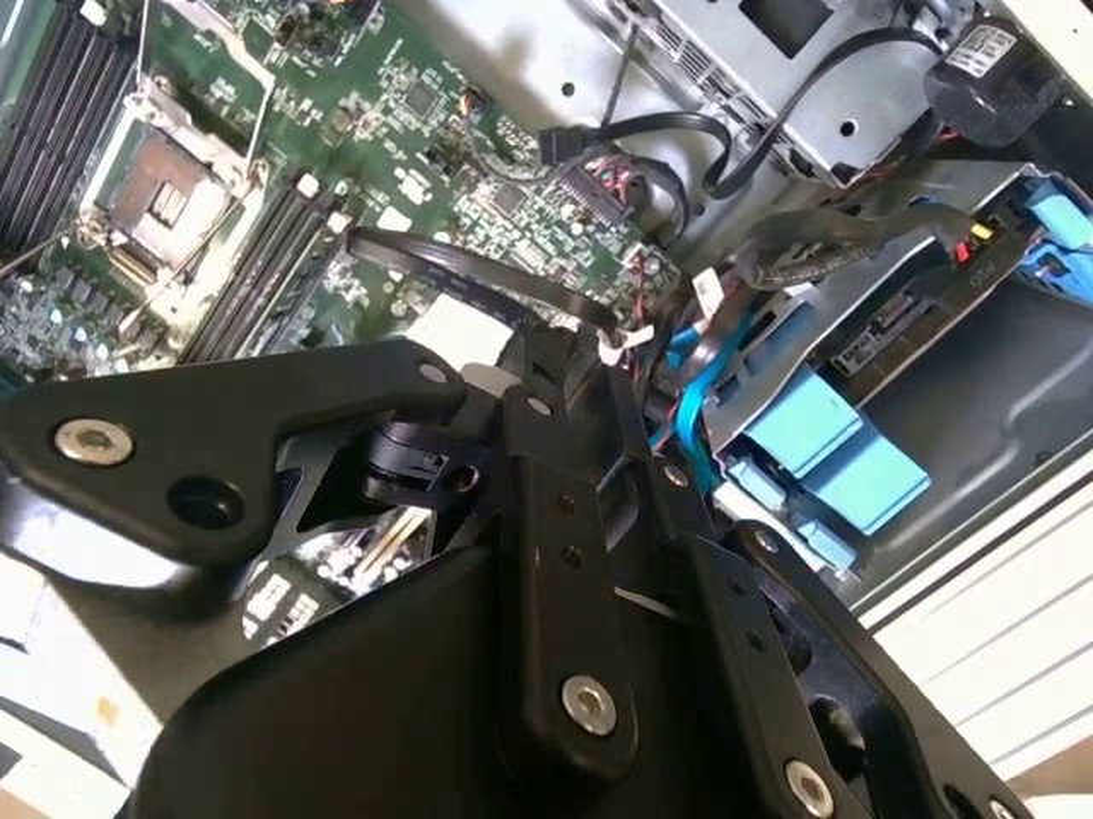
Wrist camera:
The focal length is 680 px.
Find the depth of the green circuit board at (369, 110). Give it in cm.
31.2 cm
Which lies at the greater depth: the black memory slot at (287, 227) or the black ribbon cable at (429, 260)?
the black memory slot
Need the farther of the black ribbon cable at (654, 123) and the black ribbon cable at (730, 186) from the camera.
the black ribbon cable at (654, 123)
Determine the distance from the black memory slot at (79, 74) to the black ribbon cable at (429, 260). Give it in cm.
25.5 cm
